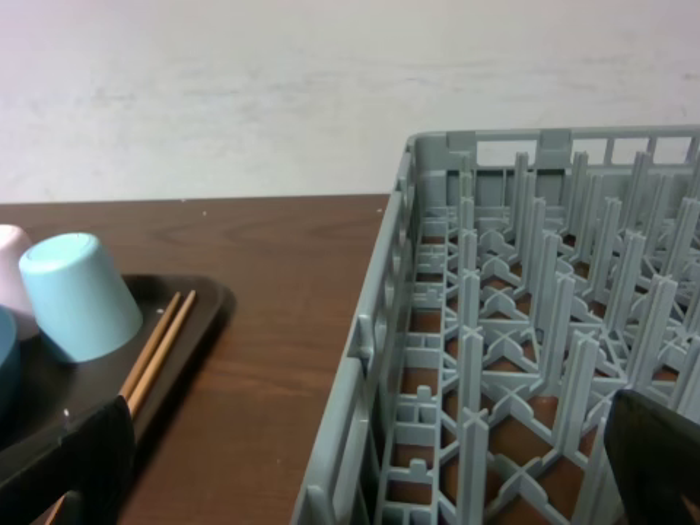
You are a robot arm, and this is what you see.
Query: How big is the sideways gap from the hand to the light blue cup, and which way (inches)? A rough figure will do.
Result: left: 8 inches
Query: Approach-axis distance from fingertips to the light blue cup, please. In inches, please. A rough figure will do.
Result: 9 inches
